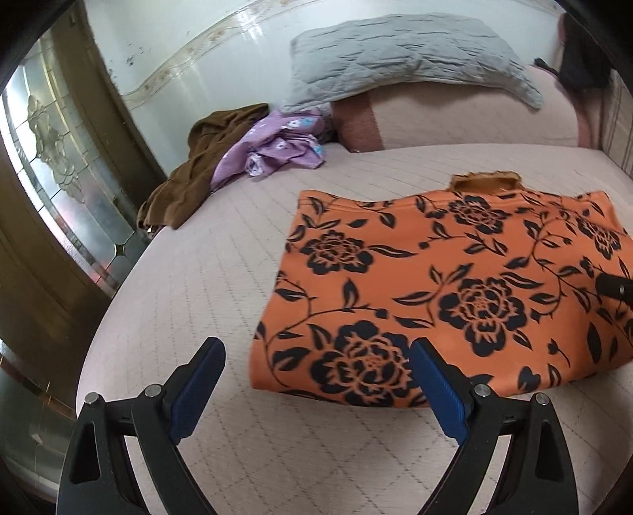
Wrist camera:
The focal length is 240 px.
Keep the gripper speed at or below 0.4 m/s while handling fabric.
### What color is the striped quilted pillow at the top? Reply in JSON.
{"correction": "the quilted pillow at the top is not striped; it is plain", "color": "light grey"}

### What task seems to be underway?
Folding clothes

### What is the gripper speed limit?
0.4 m/s

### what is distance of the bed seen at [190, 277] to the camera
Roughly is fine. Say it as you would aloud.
thirty-six centimetres

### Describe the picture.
A gripper's two dark jaws with blue pads face a folded orange garment with black flowers on a pale quilted bed, with brown and purple cloths and pillows behind it.

